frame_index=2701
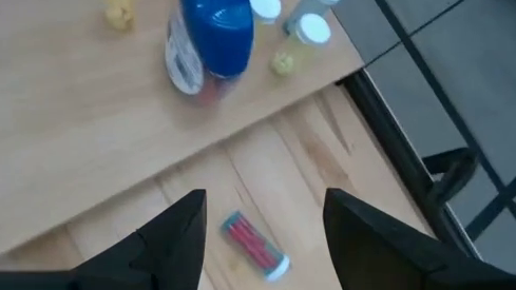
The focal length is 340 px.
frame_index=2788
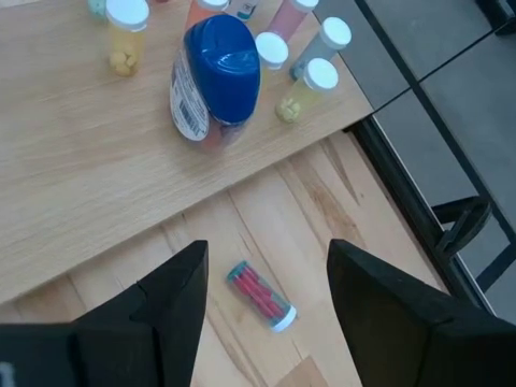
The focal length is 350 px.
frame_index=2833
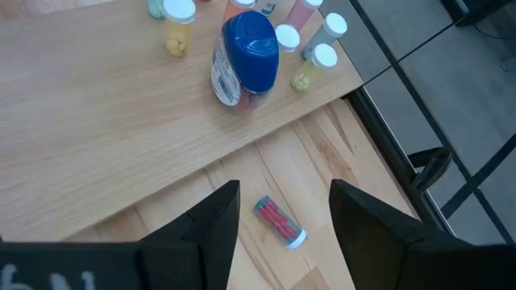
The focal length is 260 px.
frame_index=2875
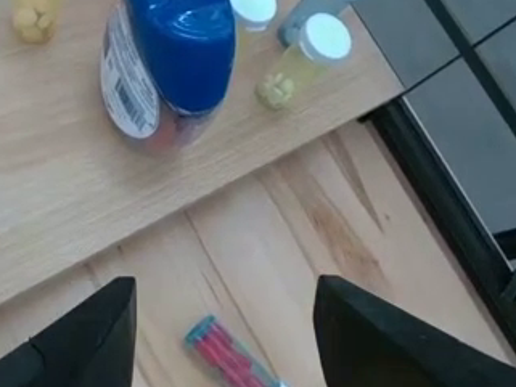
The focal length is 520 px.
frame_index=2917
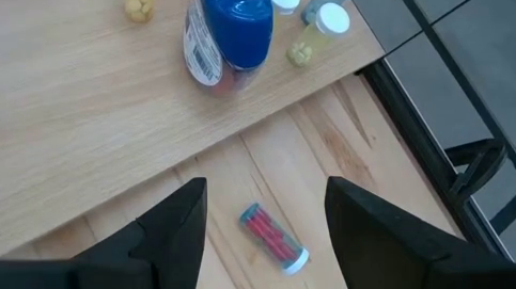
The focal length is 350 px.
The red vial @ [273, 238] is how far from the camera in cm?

Depth: 30.0 centimeters.

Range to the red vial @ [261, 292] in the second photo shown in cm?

The depth is 29.6 centimeters.

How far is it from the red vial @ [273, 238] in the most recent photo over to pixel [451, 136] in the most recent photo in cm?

Close to 160.4 centimeters.

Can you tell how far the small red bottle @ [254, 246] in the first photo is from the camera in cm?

Approximately 29.6 centimeters.

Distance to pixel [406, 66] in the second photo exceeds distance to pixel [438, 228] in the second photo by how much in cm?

Depth difference is 142.9 centimeters.

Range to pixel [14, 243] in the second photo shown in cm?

Roughly 21.0 centimeters from the viewpoint.

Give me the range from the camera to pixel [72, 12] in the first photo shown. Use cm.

It's about 25.6 centimeters away.

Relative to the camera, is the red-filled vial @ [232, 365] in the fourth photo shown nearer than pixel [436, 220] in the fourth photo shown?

Yes

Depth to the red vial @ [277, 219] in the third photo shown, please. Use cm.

It's about 29.6 centimeters away.

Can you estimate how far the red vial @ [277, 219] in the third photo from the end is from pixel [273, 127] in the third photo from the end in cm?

About 10.3 centimeters, straight-line.

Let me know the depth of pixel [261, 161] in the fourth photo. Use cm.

It's about 31.0 centimeters away.

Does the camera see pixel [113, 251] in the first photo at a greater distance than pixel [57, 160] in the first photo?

No

